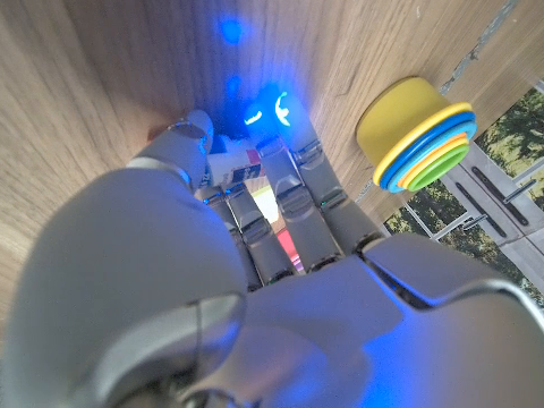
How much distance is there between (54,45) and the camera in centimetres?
8.3

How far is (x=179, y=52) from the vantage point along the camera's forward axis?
0.330ft

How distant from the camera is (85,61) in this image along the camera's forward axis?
3.56 inches

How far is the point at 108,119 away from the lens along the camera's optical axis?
111 millimetres

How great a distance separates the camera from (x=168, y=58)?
10.1 centimetres

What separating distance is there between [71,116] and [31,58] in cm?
2.2

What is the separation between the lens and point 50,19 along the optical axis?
0.078 m

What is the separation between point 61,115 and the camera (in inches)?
3.99

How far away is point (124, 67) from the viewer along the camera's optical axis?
9.6cm

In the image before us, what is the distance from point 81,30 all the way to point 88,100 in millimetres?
25

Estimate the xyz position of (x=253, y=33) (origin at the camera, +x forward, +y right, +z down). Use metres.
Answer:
(0.106, -0.008, -0.064)

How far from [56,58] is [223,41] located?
5.7 cm

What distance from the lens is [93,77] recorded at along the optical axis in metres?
0.095

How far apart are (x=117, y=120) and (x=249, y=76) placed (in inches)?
2.43

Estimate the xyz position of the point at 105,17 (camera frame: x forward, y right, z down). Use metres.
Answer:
(0.083, -0.052, -0.054)

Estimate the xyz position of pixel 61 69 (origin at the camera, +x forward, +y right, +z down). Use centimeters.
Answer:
(8.9, -7.1, -4.2)
